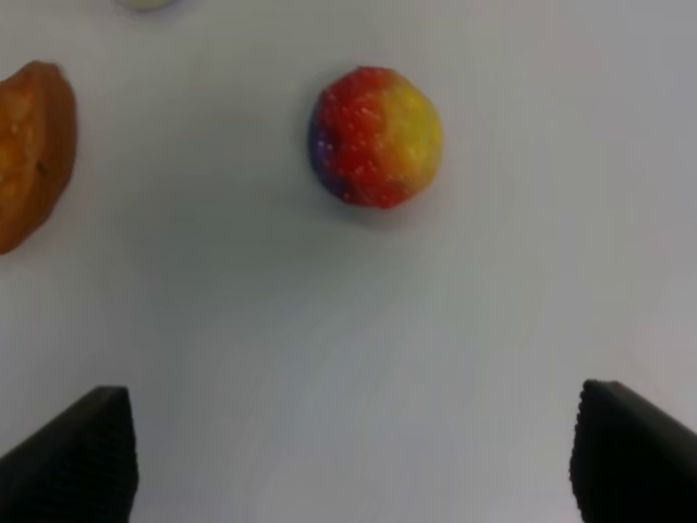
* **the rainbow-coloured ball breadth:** 6.7 cm
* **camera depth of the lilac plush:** no lilac plush in this image
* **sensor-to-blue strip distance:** not in frame
